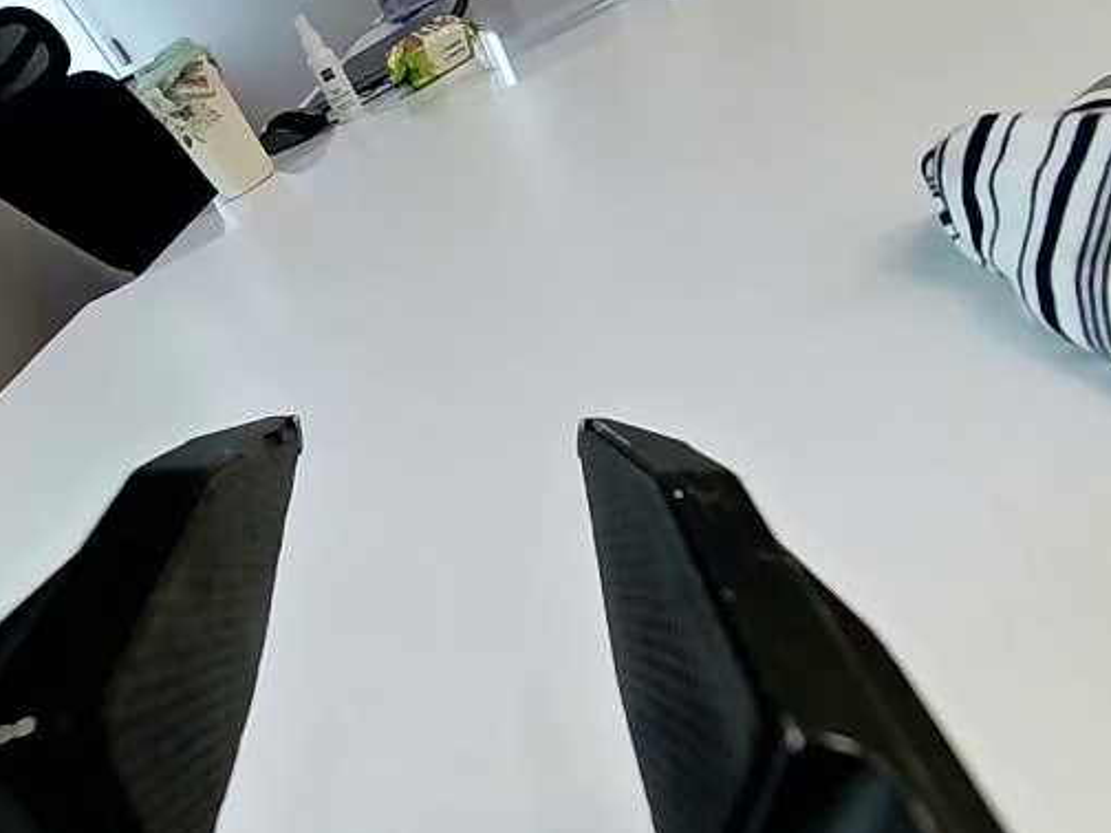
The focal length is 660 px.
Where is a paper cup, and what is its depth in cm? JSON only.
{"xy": [201, 111], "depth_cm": 72.5}
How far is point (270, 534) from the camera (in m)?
0.089
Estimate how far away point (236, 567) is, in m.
0.076
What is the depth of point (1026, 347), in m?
0.152
